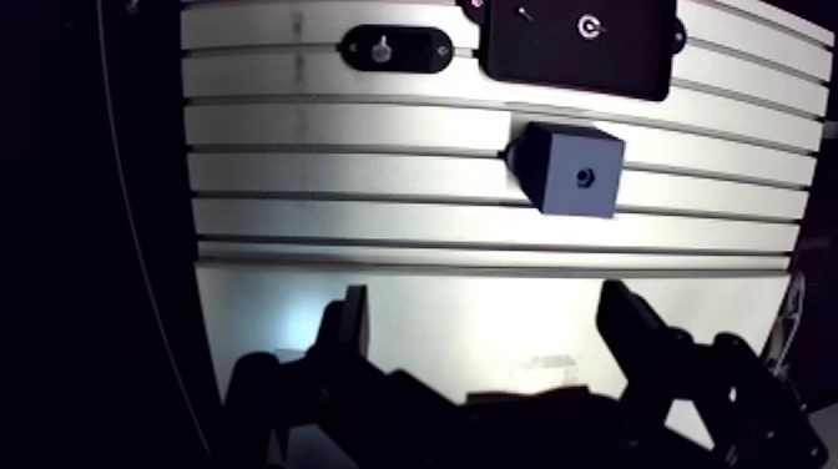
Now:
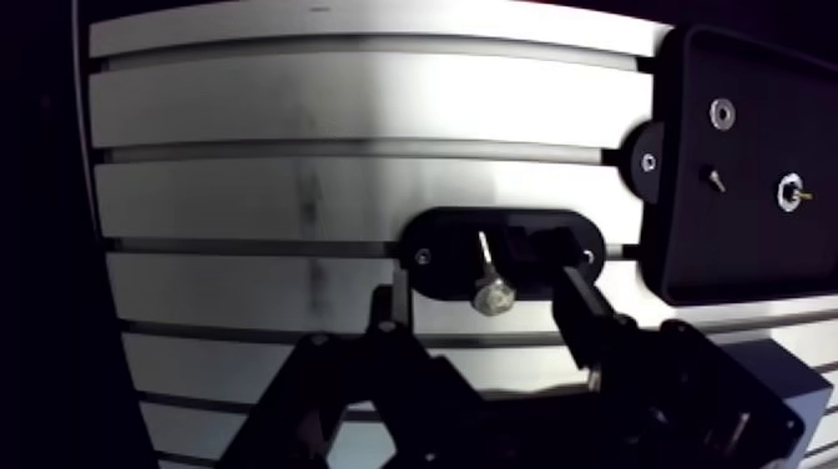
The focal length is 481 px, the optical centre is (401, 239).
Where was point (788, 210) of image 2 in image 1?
[589, 38]
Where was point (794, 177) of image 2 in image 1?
[591, 17]
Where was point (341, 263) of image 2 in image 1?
[312, 55]
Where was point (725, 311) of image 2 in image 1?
[549, 98]
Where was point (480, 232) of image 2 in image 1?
[383, 35]
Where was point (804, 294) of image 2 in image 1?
[610, 92]
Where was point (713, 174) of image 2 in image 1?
[521, 9]
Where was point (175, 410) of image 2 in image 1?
[209, 156]
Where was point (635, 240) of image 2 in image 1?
[476, 47]
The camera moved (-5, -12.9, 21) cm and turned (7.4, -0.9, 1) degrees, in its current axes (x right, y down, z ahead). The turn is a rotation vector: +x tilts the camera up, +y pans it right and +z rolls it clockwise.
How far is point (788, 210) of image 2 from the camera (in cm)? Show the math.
Match in image 1: (589, 38)
Lens distortion: too large to triangulate
Estimated depth ≈ 22.2 cm
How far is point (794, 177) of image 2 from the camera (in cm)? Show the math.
Match in image 1: (591, 17)
Lens distortion: too large to triangulate
Estimated depth ≈ 21.7 cm
